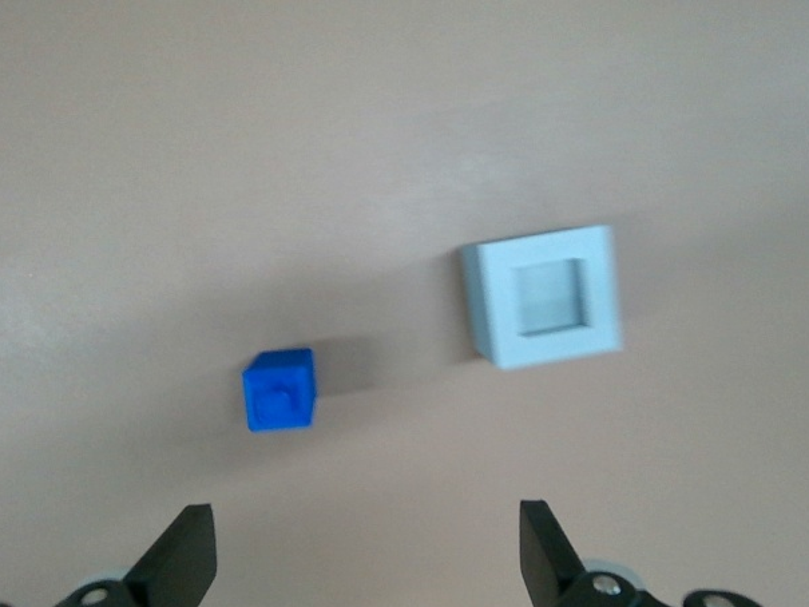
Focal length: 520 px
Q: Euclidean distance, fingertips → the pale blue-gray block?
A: About 0.259 m
